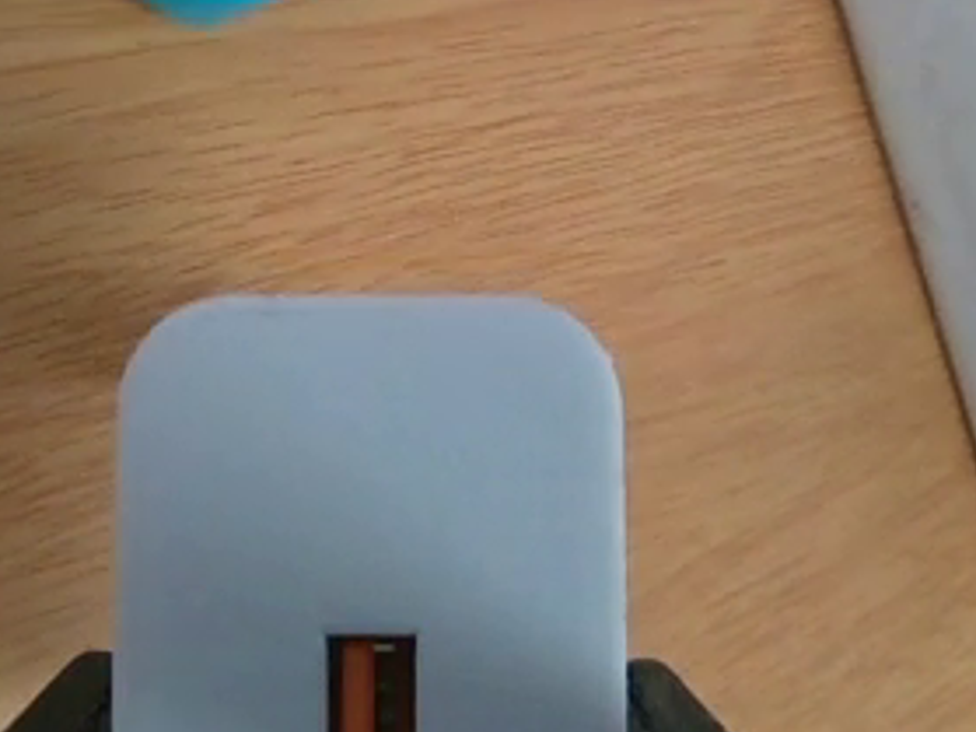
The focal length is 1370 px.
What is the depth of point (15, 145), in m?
0.143
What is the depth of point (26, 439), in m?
0.140
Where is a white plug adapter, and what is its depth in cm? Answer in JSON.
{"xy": [369, 485], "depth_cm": 7.6}
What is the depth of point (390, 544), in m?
0.076
